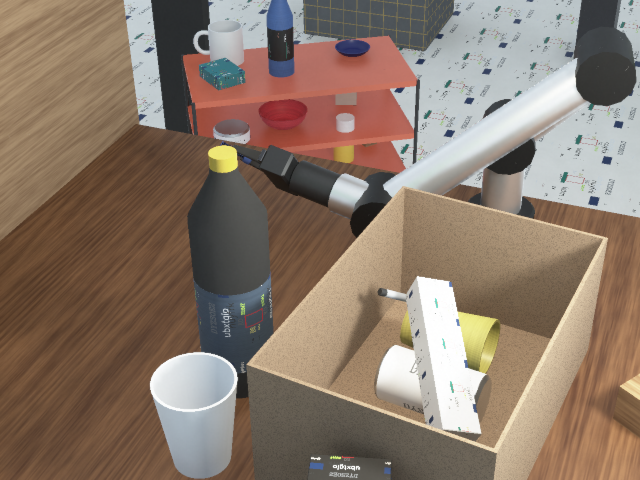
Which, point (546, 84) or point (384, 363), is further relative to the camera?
point (546, 84)

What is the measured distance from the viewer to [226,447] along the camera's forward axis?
3.565 ft

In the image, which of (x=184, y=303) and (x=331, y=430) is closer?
(x=331, y=430)

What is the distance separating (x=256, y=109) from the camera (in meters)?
2.48

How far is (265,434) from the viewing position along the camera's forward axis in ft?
3.40

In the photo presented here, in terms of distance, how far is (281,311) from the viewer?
1335mm

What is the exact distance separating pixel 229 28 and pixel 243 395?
4.544 ft

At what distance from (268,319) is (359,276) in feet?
0.40

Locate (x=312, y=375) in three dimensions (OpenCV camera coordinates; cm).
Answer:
(-0.9, 15.5, 114.8)

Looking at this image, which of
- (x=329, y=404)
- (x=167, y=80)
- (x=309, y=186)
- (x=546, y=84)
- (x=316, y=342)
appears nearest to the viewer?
(x=329, y=404)

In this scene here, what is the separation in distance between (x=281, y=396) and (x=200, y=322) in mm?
204

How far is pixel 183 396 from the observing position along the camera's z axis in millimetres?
1112

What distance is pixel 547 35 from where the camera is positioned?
423.6 centimetres

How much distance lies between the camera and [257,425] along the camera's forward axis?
3.397 ft

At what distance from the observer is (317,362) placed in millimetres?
1151

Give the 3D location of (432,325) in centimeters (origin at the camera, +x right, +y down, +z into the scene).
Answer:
(12.7, 9.7, 113.8)

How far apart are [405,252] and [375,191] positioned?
0.403ft
